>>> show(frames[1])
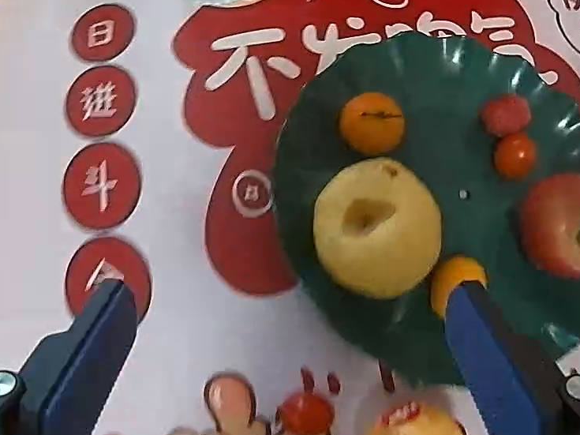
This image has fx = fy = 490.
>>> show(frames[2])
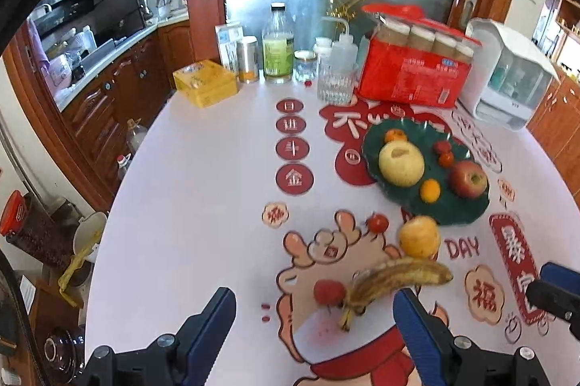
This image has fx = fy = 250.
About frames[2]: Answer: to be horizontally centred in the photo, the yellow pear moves left.
